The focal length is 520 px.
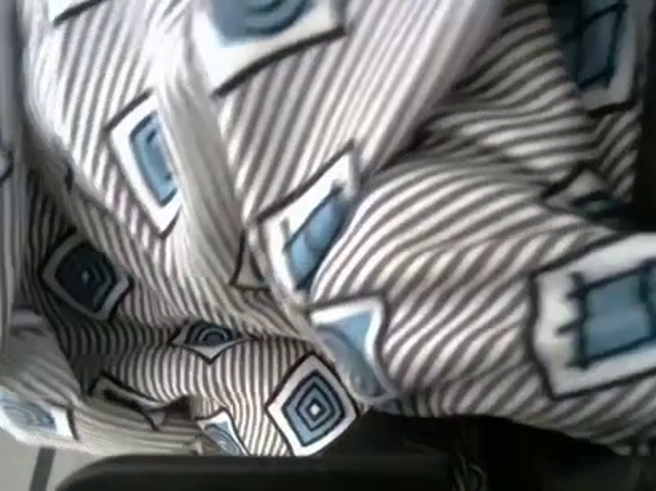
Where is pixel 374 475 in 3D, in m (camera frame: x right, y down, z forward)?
(0.003, 0.016, 0.036)

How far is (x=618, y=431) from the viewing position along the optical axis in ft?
0.17

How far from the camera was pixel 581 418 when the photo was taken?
5.3cm

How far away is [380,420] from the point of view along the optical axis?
0.07m

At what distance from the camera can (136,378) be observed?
0.10 m

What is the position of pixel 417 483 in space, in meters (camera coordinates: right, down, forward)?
(0.006, 0.017, 0.035)

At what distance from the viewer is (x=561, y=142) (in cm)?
5.6

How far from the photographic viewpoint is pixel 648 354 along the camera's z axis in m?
0.05

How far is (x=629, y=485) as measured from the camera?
3.6 cm

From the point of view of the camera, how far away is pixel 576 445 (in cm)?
5.6

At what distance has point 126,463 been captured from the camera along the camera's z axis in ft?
0.12

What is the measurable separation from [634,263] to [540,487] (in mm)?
27

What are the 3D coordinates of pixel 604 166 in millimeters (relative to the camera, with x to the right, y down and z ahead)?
(32, -9, 56)
